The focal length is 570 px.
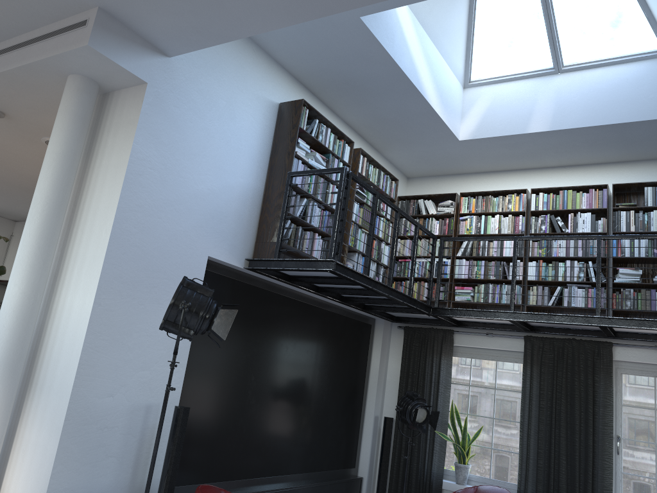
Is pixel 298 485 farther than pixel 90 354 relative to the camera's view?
Yes

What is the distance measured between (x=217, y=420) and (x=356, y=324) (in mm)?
2546

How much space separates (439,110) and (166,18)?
331 centimetres

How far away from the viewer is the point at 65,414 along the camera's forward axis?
3.68 metres

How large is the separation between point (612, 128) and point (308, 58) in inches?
130

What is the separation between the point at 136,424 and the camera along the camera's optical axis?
414cm

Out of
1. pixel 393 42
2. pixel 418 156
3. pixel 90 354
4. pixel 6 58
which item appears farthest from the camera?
pixel 418 156

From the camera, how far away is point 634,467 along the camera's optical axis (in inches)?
235

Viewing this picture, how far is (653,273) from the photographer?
626cm

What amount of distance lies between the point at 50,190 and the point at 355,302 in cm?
347

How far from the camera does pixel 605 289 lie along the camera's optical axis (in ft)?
21.2

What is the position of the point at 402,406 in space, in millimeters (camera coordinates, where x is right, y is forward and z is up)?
(845, 6486, -2079)

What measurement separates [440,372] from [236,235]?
3467 millimetres

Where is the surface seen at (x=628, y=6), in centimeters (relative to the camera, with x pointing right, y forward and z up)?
(300, 569, 217)

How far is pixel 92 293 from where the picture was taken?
391 cm

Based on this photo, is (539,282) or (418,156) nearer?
(539,282)

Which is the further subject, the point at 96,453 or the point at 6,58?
the point at 6,58

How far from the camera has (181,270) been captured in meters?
4.55

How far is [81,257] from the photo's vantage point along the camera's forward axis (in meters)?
4.10

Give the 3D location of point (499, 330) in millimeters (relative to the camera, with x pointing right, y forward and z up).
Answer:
(2091, 6954, -1311)

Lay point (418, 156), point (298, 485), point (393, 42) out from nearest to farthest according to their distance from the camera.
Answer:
point (393, 42) → point (298, 485) → point (418, 156)

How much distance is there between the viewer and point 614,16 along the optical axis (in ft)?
19.0

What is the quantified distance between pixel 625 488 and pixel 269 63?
5703 millimetres
